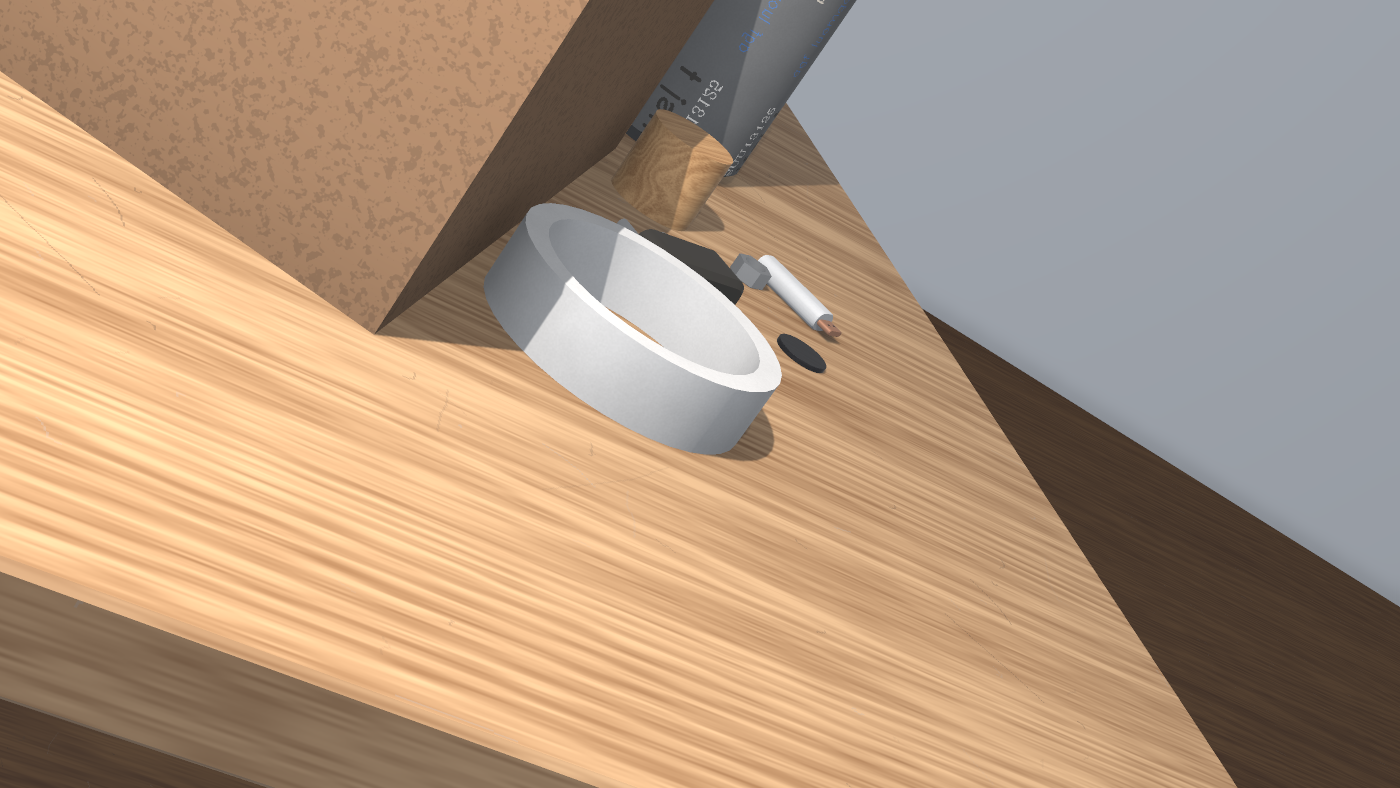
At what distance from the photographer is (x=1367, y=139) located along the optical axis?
147.82 inches

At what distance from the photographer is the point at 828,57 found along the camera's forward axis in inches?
144.89

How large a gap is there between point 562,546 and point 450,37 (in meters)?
0.132

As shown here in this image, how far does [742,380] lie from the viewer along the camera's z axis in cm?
64.8

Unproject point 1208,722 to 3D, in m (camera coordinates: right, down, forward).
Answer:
(0.681, 0.440, 2.947)

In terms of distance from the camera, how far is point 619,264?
2.299 feet

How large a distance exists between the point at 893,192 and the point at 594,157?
299.7 cm

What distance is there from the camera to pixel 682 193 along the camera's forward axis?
813mm

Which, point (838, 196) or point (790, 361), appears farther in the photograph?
point (838, 196)

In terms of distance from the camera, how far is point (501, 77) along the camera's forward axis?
0.557 meters

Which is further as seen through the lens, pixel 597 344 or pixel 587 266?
pixel 587 266

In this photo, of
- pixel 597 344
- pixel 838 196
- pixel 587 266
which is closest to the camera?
pixel 597 344

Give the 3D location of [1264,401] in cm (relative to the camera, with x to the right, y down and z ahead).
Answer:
(101.2, 1.3, 394.5)

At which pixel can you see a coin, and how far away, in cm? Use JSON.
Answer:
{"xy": [801, 353], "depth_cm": 78.1}

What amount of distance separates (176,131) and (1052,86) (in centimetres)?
324.6

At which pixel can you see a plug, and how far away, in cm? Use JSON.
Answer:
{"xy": [799, 297], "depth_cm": 82.2}

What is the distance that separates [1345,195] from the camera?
3.794 m

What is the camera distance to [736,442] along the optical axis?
2.198 feet

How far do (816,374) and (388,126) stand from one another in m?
0.253
